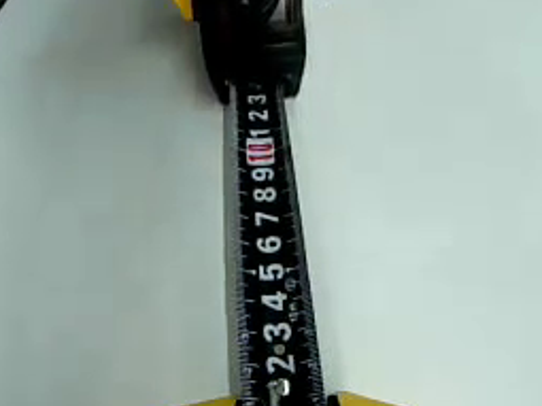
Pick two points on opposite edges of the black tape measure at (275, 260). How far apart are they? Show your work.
Physical span ~ 2.1 cm
Opposite edges: (237, 264), (305, 257)
Span in the image = sqrt((305 - 237)**2 + (264 - 257)**2) = 68 px
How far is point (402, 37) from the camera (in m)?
0.22
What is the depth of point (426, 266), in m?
0.15
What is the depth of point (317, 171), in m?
0.18
